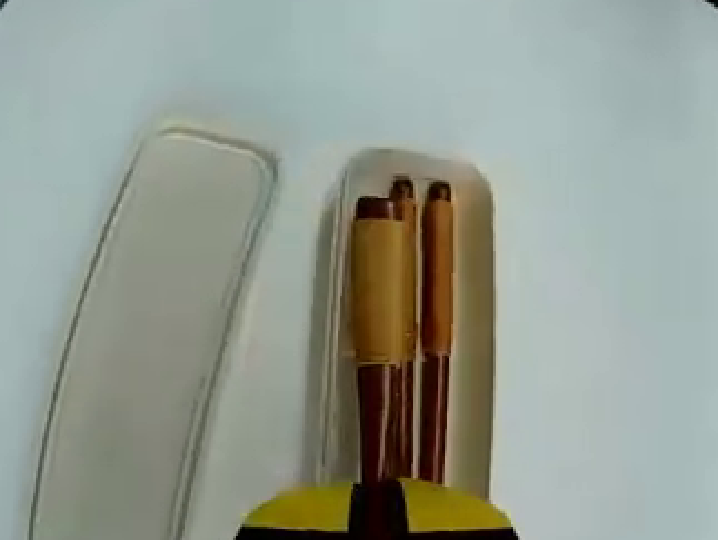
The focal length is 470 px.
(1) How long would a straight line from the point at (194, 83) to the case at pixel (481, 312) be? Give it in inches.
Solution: In the real scene, the point at (194, 83) and the case at pixel (481, 312) are separated by 5.4 in, point to point.
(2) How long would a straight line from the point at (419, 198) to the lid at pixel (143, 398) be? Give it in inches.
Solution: In the real scene, the point at (419, 198) and the lid at pixel (143, 398) are separated by 4.6 in, point to point.
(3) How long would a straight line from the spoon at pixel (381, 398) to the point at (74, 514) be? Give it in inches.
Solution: In the real scene, the spoon at pixel (381, 398) and the point at (74, 514) are separated by 4.3 in, point to point.
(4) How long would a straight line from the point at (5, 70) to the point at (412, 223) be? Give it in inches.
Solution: In the real scene, the point at (5, 70) and the point at (412, 223) are separated by 7.6 in, point to point.
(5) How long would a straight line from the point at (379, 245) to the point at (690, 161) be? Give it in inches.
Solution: In the real scene, the point at (379, 245) and the point at (690, 161) are separated by 8.6 in, point to point.
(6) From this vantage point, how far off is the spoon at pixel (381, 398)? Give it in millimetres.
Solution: The range from the camera to the spoon at pixel (381, 398) is 131 mm.
